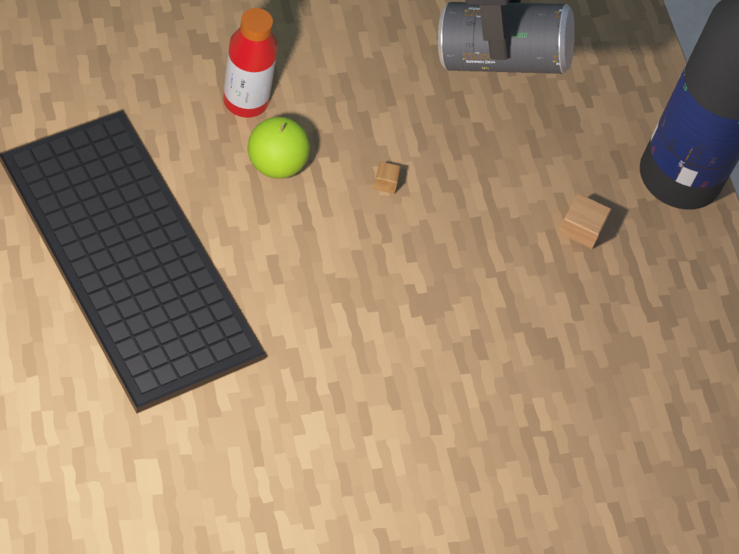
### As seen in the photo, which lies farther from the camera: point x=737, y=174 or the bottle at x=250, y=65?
point x=737, y=174

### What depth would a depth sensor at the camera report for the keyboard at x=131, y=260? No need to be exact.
164 cm

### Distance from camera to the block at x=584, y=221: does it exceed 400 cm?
no

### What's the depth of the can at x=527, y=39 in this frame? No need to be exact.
165 cm

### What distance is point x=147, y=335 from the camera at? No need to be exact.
160 cm

